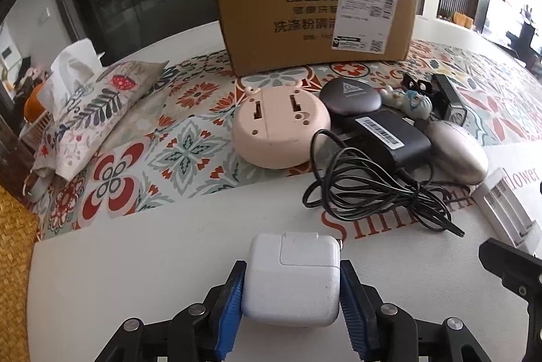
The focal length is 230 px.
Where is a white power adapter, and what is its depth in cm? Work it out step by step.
Location: (291, 286)
Edges: (244, 277), (339, 281)
Apparent span = sqrt((339 - 244)^2 + (281 - 277)^2) = 95 px
Physical span: about 4.2 cm
Depth = focal length * physical span / apparent span = 230 * 4.2 / 95 = 10.2 cm
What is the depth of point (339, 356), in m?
0.105
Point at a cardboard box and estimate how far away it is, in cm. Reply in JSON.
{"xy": [262, 18], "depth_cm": 18.3}
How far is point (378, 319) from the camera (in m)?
0.073
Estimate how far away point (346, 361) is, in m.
0.103
